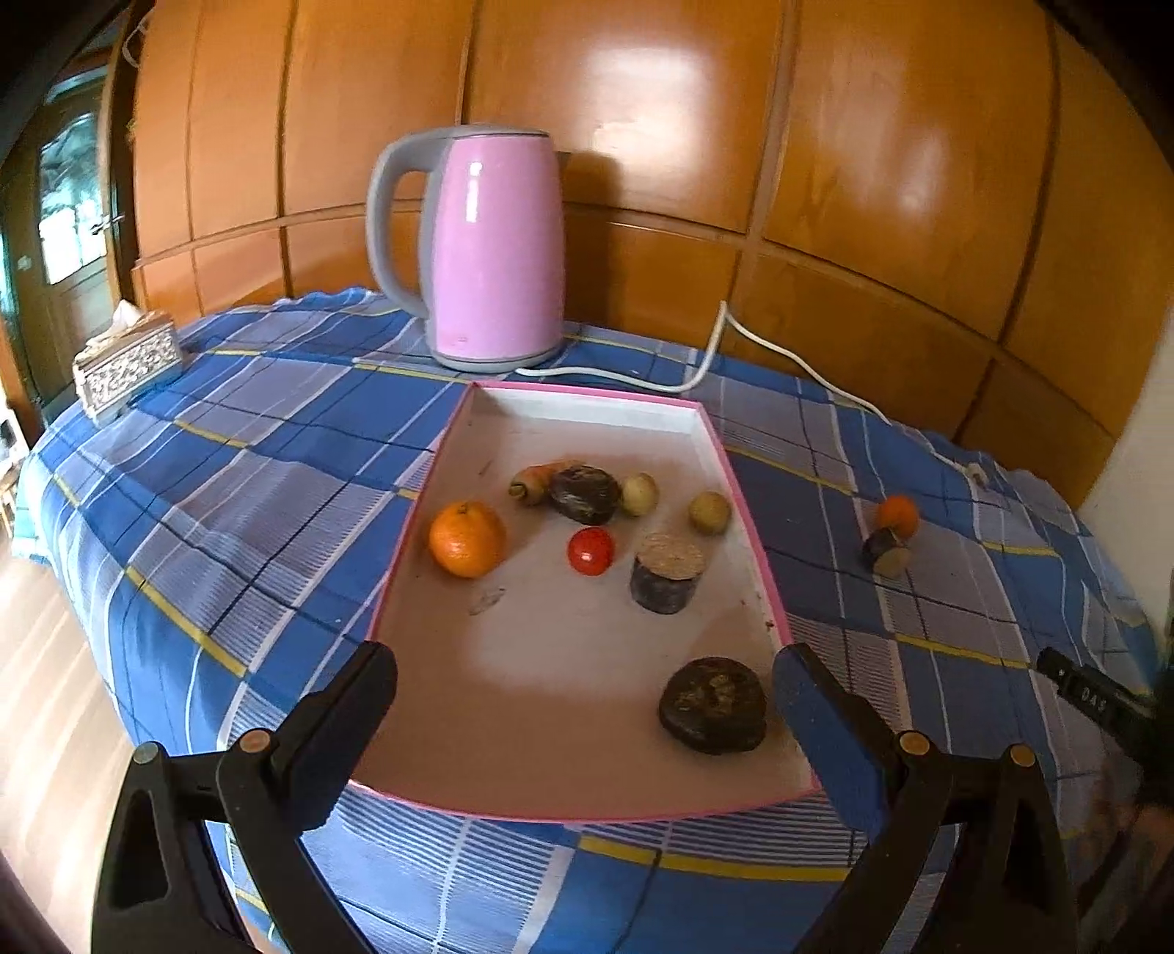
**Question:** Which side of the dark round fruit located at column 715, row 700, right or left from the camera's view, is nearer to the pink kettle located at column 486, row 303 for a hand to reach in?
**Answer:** left

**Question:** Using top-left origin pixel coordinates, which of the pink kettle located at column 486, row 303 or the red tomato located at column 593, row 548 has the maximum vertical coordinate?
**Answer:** the red tomato

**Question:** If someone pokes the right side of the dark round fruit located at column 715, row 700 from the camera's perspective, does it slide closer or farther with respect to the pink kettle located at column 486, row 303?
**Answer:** closer

